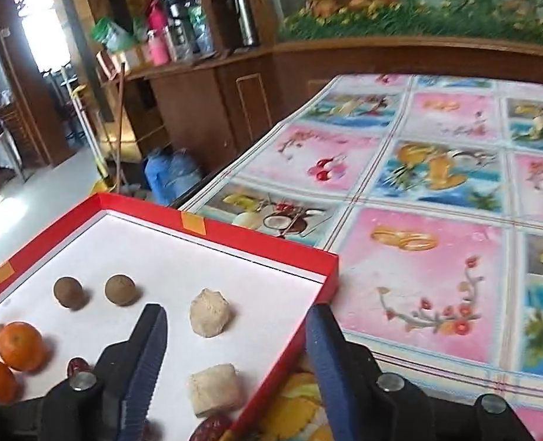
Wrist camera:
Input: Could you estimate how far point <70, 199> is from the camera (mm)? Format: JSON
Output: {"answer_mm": 2400}
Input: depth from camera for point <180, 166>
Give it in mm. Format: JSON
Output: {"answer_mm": 1592}
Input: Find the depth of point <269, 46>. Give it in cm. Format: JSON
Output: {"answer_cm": 137.3}
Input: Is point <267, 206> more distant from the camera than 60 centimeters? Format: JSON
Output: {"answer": false}
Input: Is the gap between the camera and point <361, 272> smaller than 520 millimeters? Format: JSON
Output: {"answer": true}
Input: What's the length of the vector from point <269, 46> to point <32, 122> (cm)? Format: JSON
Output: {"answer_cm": 282.4}
